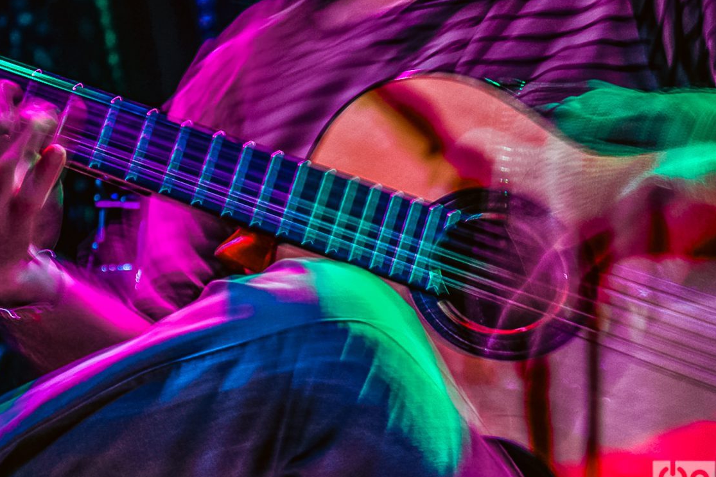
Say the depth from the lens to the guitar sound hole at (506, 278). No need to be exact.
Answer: 63 cm
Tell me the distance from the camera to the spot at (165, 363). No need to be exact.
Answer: 60 cm
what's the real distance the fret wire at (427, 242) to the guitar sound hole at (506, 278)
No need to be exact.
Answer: 6 cm
